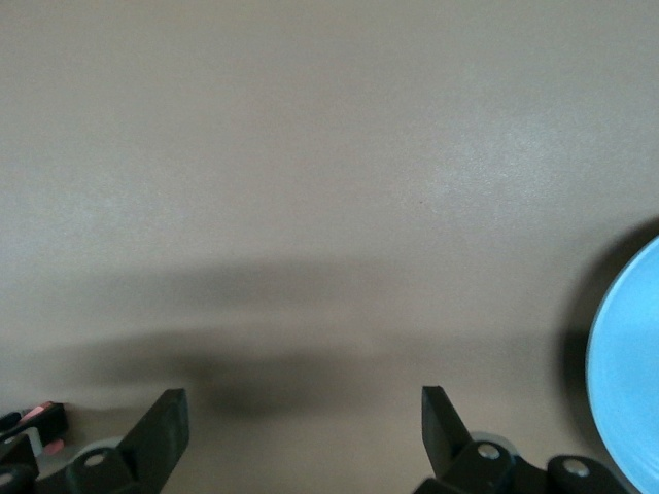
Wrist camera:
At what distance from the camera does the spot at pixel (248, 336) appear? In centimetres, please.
27.1 cm
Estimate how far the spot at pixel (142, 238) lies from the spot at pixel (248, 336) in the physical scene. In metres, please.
0.100 m
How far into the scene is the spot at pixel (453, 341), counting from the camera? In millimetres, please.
256 mm
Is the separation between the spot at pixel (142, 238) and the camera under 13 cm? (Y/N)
N
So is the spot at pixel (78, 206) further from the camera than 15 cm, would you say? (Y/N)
Y
